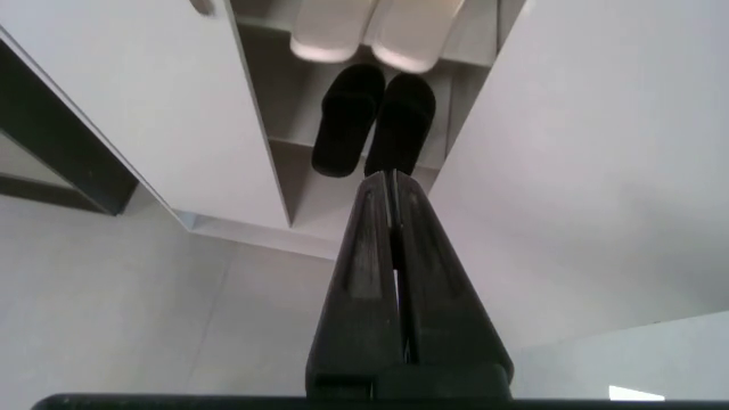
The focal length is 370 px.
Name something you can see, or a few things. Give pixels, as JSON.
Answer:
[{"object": "black slippers", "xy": [374, 116]}]

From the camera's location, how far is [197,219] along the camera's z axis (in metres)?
0.877

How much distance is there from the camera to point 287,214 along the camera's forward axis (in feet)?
2.393

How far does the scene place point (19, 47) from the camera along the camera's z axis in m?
0.475

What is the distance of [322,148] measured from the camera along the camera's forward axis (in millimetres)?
530

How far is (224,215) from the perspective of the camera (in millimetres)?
790

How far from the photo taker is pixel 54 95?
69.7 centimetres
